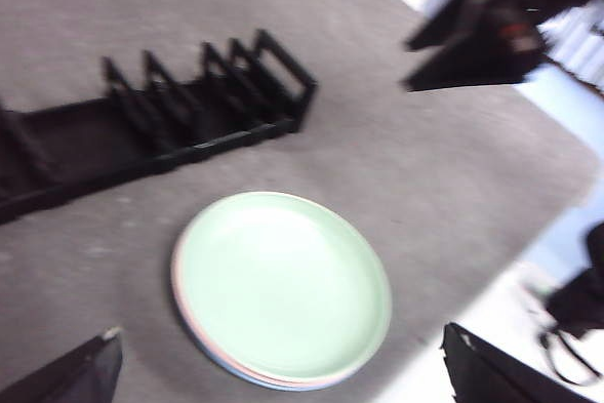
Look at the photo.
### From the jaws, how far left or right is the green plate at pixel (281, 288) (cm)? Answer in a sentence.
In the left-right direction, the green plate is displaced from the claw by 0.3 cm left.

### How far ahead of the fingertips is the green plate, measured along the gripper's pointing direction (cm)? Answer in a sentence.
The axial distance from the jaws to the green plate is 31.4 cm.

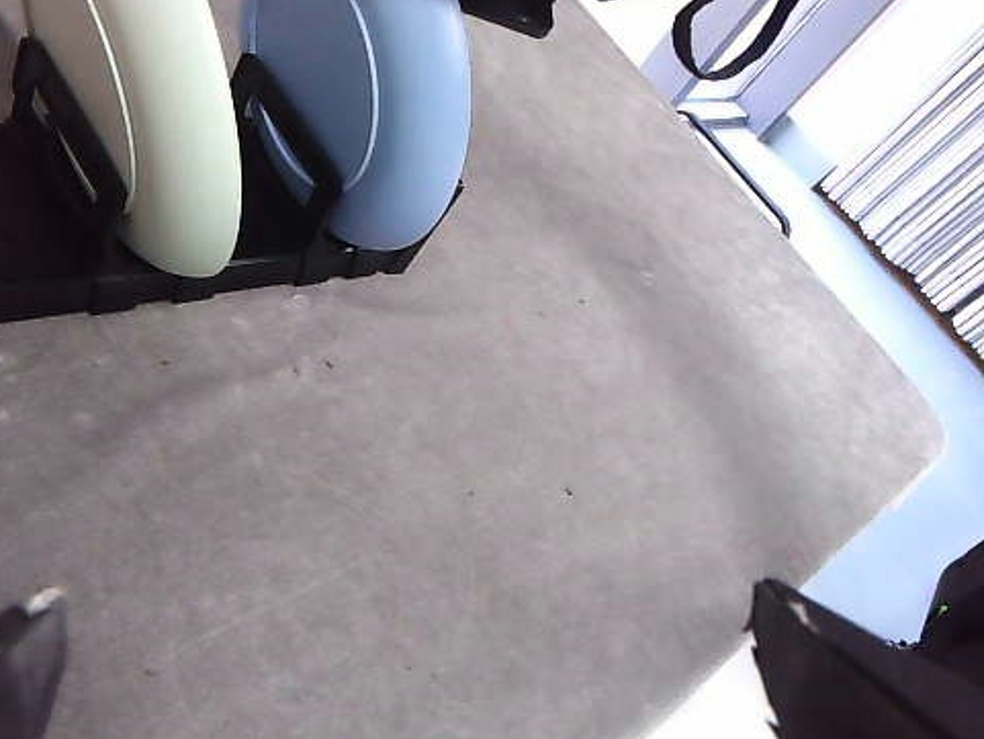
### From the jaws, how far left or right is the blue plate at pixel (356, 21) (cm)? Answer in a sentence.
In the left-right direction, the blue plate is displaced from the claw by 2.7 cm left.

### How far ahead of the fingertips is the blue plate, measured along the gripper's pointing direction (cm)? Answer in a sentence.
The axial distance from the jaws to the blue plate is 37.3 cm.

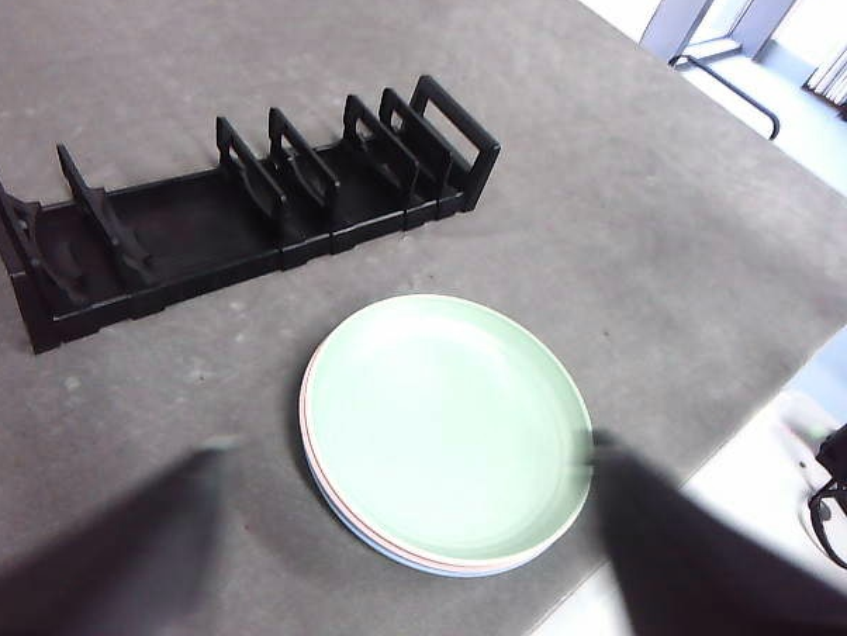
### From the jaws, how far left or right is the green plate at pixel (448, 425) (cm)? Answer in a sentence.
In the left-right direction, the green plate is displaced from the claw by 2.8 cm right.

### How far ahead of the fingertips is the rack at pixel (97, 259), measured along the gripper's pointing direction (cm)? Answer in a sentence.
The axial distance from the jaws to the rack at pixel (97, 259) is 35.5 cm.

